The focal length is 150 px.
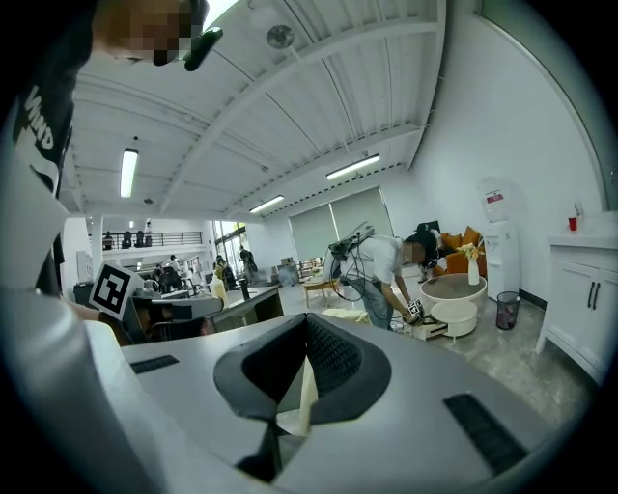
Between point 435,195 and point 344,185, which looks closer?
point 435,195

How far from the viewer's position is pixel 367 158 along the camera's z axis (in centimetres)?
251.6

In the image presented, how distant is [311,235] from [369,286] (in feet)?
12.710

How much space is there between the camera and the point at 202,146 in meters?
1.413

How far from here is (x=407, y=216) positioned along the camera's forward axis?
11.799 ft

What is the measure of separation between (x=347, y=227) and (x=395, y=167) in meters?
2.334

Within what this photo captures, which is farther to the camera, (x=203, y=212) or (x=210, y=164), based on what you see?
(x=203, y=212)

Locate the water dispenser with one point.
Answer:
(497, 241)

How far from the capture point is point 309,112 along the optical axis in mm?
1619

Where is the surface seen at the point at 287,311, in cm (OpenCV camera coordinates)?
(-41.7, 123.5, 259.7)

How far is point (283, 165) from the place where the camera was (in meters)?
2.772

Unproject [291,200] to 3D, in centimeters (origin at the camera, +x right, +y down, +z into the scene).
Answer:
(-61.1, -151.1, 472.8)

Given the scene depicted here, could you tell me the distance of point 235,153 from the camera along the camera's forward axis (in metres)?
2.067

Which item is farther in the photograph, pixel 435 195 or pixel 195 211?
pixel 195 211

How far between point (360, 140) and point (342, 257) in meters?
2.453

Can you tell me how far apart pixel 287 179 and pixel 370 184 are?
252.6cm

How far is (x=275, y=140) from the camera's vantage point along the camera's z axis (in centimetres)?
202.7

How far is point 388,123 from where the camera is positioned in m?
1.949
